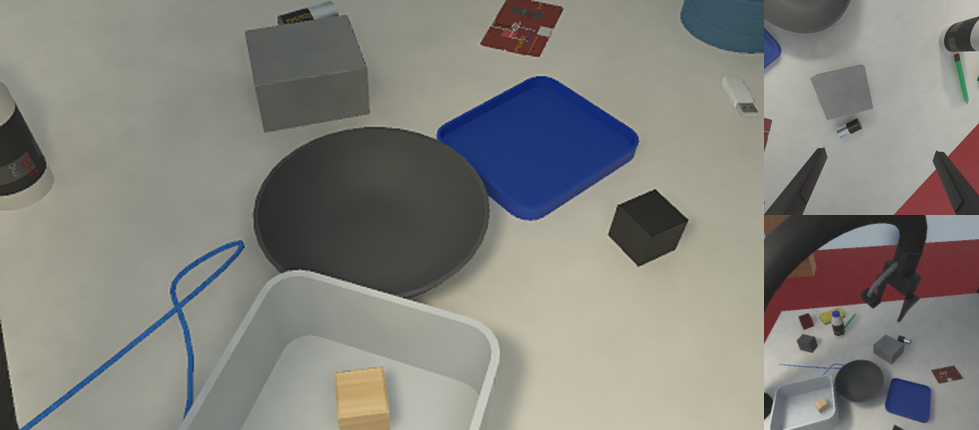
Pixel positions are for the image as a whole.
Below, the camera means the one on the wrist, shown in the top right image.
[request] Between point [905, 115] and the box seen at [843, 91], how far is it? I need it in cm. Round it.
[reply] 17
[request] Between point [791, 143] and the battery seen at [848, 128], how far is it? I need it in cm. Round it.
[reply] 14
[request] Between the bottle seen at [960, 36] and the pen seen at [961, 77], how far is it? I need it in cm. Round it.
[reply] 11
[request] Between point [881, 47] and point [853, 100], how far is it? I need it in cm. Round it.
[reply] 11
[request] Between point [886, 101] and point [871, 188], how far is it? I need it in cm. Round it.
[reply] 29
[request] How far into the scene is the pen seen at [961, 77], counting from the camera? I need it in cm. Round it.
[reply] 27
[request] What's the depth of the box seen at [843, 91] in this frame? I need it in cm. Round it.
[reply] 20
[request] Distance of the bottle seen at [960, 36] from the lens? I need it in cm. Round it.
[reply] 19
